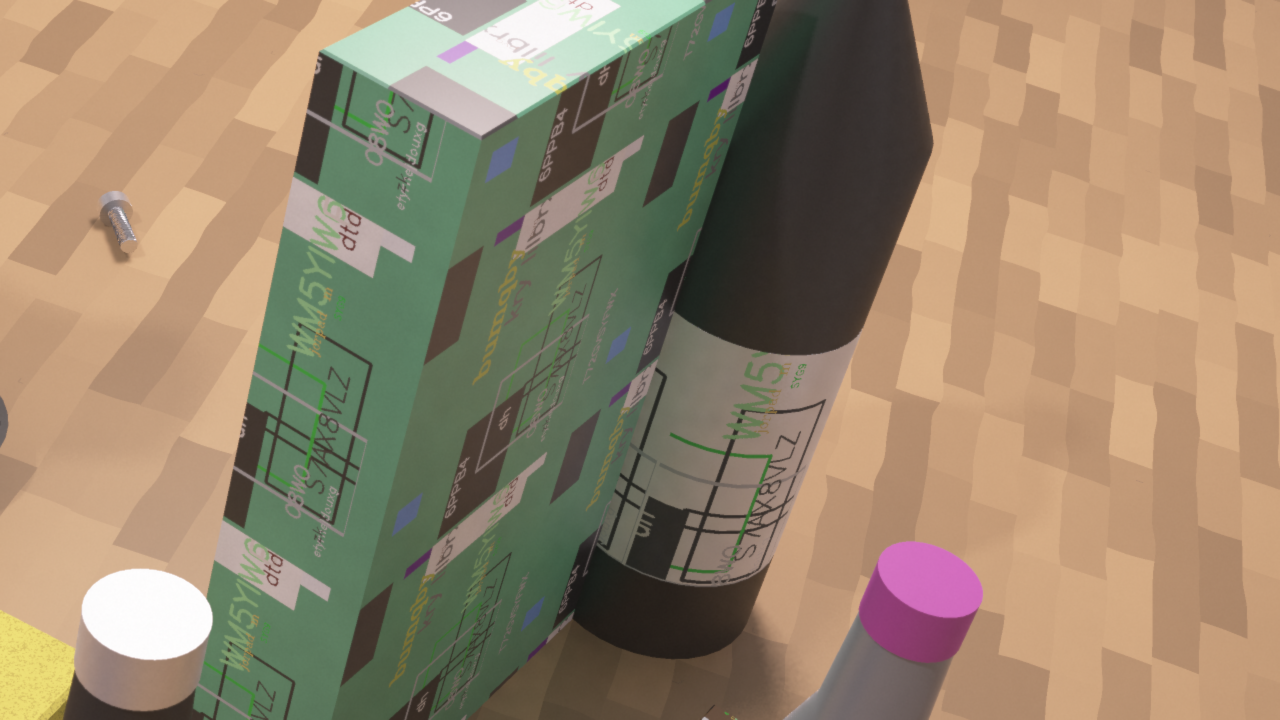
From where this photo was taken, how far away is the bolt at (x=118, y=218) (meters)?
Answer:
Around 1.043 m.
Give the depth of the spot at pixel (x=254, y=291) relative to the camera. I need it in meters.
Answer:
The camera is 1.045 m from the spot at pixel (x=254, y=291).
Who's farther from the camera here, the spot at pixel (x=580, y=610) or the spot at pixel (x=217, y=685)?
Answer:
The spot at pixel (x=580, y=610) is more distant.
